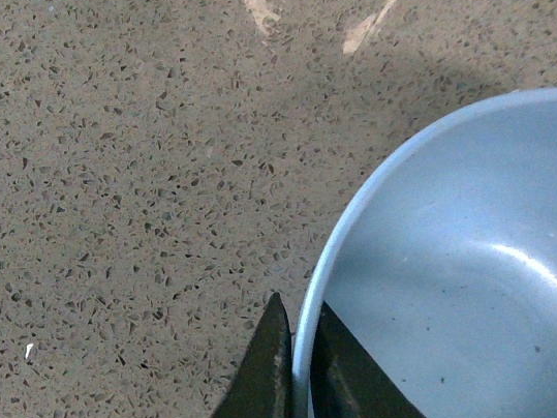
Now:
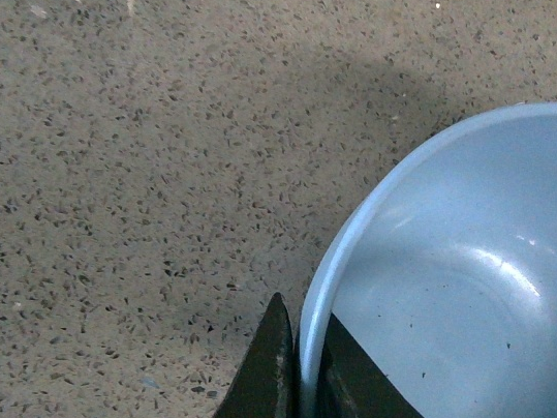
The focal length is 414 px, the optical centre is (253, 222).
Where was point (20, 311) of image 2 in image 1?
hidden
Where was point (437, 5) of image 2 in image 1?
out of view
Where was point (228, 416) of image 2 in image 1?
on the gripper
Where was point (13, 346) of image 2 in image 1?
out of view
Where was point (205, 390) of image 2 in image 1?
out of view
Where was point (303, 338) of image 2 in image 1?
on the gripper
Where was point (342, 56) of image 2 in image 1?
out of view
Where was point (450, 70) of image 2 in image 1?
out of view
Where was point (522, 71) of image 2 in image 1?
out of view
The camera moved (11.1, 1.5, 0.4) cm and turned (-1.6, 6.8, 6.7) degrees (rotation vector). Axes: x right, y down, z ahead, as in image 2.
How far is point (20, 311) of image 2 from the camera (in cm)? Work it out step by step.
Same point in image 1: hidden, so can't triangulate
Depth ≈ 13.5 cm
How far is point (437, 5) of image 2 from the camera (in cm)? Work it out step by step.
Same point in image 1: out of view, so can't triangulate
Depth ≈ 18.5 cm
